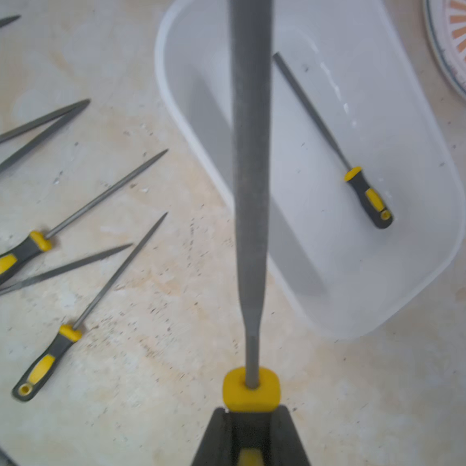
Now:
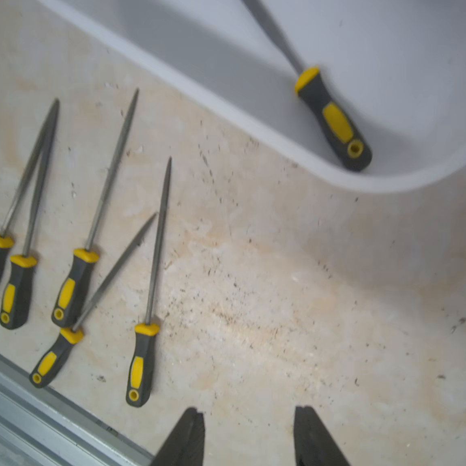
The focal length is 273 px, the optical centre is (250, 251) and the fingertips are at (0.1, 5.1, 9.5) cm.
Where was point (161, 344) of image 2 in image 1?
[75, 349]
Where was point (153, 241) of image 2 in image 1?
[119, 264]
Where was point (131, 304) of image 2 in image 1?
[62, 303]
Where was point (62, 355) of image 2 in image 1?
out of view
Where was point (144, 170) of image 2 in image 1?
[140, 207]
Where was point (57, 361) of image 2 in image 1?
out of view
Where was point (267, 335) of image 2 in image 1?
[174, 376]
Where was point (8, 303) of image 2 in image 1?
out of view
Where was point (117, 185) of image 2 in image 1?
[108, 202]
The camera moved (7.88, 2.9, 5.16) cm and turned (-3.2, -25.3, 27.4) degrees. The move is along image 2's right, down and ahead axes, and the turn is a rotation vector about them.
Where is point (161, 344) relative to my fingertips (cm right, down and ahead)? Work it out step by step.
Same point in image 1: (75, 349)
Lens distortion: small
Without the rotation = (75, 349) rotated by (3.2, 25.3, -27.4) degrees = (262, 355)
Shift in x = 262 − 161 = 101 px
Pixels from centre = 262 − 250 = 12 px
Depth = (focal length × move right − pixels from centre × move ahead) / shift = (273 × 7.88 − 12 × 5.16) / 101 = (2151.24 − 61.92) / 101 = 2089.32 / 101 = 20.7 cm
Right of the camera ≈ -6.8 cm
Down from the camera ≈ 6.6 cm
Offset = (right, down, depth) − fingertips = (-6.8, 6.6, 20.7) − (0.1, 5.1, 9.5) = (-6.9, 1.5, 11.2) cm
Between the fingers? no
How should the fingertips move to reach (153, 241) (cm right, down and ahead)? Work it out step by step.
Same point in image 1: (119, 264)
Lens distortion: small
Without the rotation = (119, 264) rotated by (3.2, 25.3, -27.4) degrees = (259, 275)
Shift in x = 259 − 153 = 106 px
Pixels from centre = 259 − 250 = 9 px
Depth = (focal length × move right − pixels from centre × move ahead) / shift = (273 × 7.88 − 9 × 5.16) / 106 = (2151.24 − 46.44) / 106 = 2104.8 / 106 = 19.9 cm
Right of the camera = (x − centre x) × depth / focal length = (153 − 250) × 19.9 / 273 = -7.1 cm
Down from the camera = (y − centre y) × depth / focal length = (241 − 251) × 19.9 / 273 = -0.7 cm
Offset = (right, down, depth) − fingertips = (-7.1, -0.7, 19.9) − (0.1, 5.1, 9.5) = (-7.2, -5.8, 10.4) cm
Between the fingers? no
